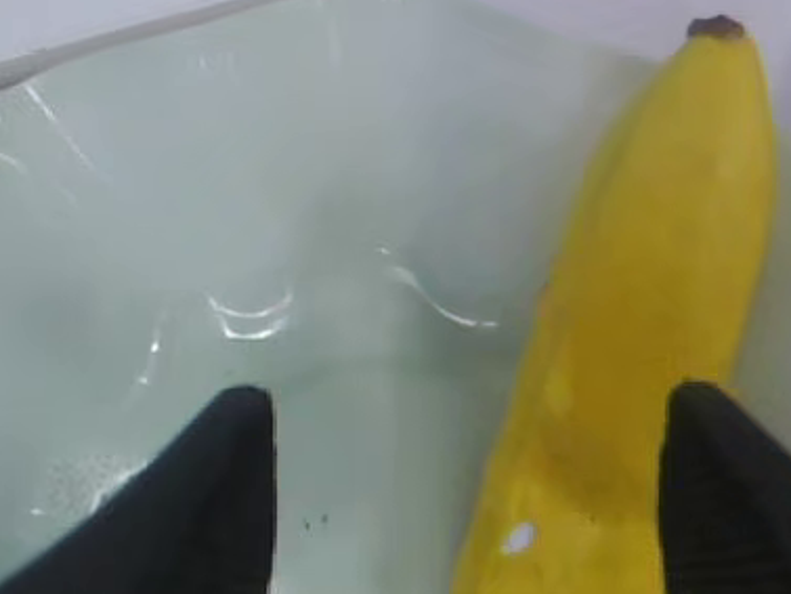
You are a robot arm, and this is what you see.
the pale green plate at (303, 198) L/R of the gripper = Left
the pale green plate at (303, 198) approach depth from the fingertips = 3.8 in
